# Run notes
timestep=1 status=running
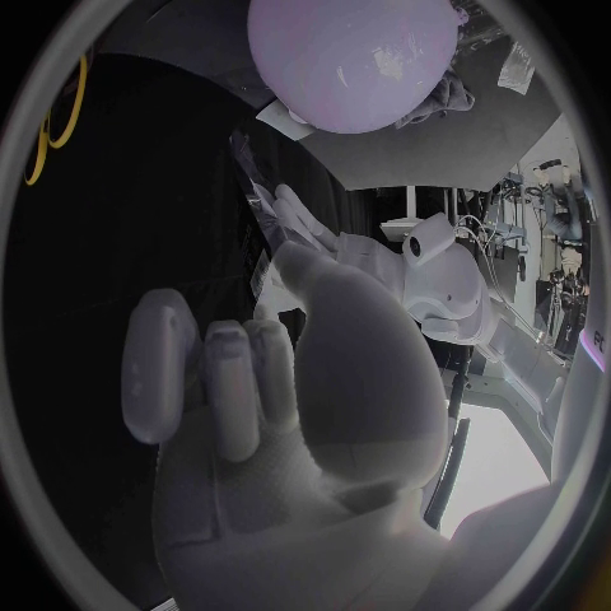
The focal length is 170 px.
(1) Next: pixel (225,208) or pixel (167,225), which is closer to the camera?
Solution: pixel (167,225)
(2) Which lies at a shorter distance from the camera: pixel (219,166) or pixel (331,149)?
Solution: Pretty sure it's pixel (331,149).
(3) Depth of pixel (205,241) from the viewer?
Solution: The camera is 51.1 cm from pixel (205,241).
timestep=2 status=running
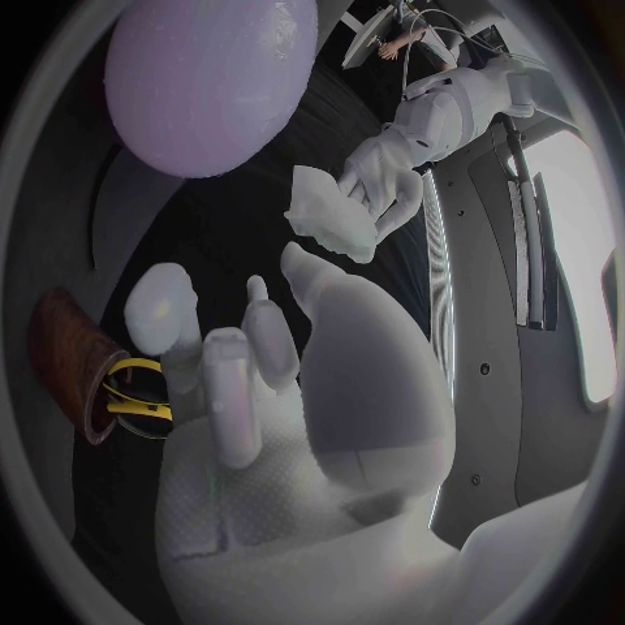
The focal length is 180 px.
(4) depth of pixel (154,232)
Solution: Its depth is about 44.9 cm.
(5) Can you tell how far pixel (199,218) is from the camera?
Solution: Close to 54.0 cm.
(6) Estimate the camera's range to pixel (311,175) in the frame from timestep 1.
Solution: 101.4 cm.
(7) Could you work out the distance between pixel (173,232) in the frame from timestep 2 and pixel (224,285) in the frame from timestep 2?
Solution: roughly 25.0 cm
